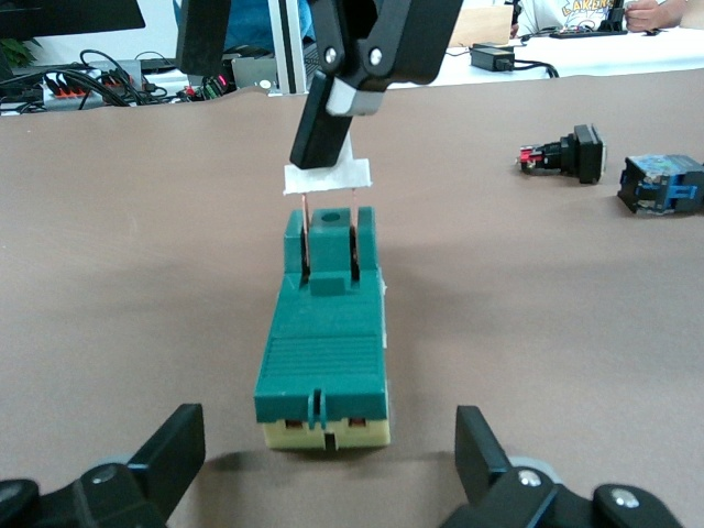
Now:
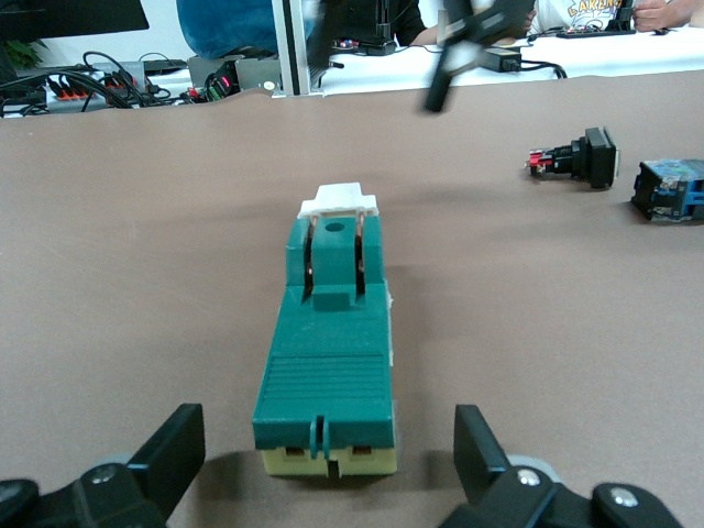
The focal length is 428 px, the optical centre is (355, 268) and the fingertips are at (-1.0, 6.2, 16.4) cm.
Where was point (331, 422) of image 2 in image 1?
[328, 395]
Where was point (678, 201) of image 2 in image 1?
[661, 195]
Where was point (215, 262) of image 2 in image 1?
[214, 253]
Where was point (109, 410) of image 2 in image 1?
[110, 407]
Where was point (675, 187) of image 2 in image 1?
[659, 181]
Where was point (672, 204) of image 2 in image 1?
[656, 197]
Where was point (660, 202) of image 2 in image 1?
[644, 196]
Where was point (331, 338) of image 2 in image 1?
[328, 320]
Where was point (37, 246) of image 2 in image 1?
[40, 240]
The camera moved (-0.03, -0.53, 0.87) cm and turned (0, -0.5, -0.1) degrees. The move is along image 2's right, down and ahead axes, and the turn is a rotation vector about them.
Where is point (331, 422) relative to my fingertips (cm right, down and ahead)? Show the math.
Match in image 1: (328, 395)
Lens distortion: small
Corrected for the turn = (328, 395) rotated by (0, 0.5, 0.1) degrees = (332, 395)
Disparity in y = 395 - 422 = -27 px
Pixels from centre = 395 - 268 = 127 px
Depth = (focal length · move down - pixels from centre · move ahead) / disparity = (428 · (-0.53) - 127 · 0.87) / (-27) = (-226.84 - 110.49) / (-27) = -337.33 / (-27) = 12.5 cm
Right of the camera = (x - centre x) · depth / focal length = (331 - 355) · 12.5 / 428 = -0.7 cm
Down from the camera = (y - centre y) · depth / focal length = (422 - 268) · 12.5 / 428 = 4.5 cm
From the fingertips = (right, down, depth) - fingertips = (-0.7, 4.5, 12.5) - (-1.0, 6.2, 16.4) = (0.3, -1.7, -3.9) cm
Would the fingertips close on that exact spot? no
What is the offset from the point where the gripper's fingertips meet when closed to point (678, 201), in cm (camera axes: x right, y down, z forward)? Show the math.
Match in image 1: (661, 195)
Lens distortion: small
Corrected for the turn = (661, 195) rotated by (0, 0.5, 0.1) degrees = (667, 195)
Disparity in x = 667 - 678 = -11 px
Pixels from centre = 667 - 355 = 312 px
Depth = (focal length · move right - pixels from centre · move ahead) / disparity = (428 · (-0.03) - 312 · 0.87) / (-11) = (-12.84 - 271.44) / (-11) = -284.28 / (-11) = 25.8 cm
Right of the camera ≈ 19.7 cm
Down from the camera ≈ -4.1 cm
From the fingertips = (right, down, depth) - fingertips = (19.7, -4.1, 25.8) - (-1.0, 6.2, 16.4) = (20.7, -10.3, 9.4) cm
Would the fingertips close on that exact spot? no
